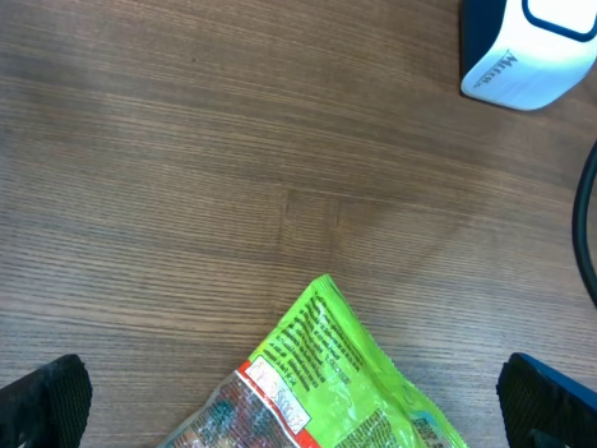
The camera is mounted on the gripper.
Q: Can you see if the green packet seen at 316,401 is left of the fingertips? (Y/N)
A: N
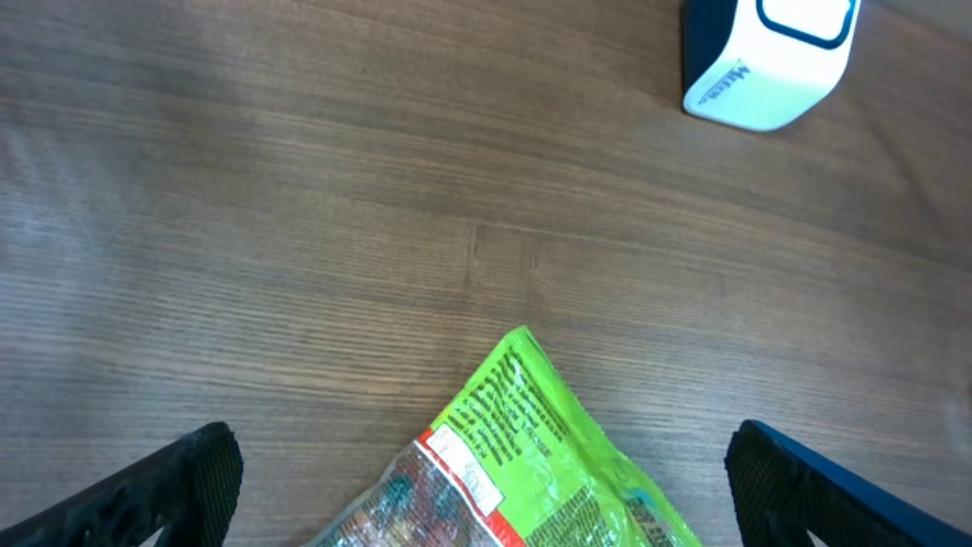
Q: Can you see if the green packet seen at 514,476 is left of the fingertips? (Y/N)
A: N
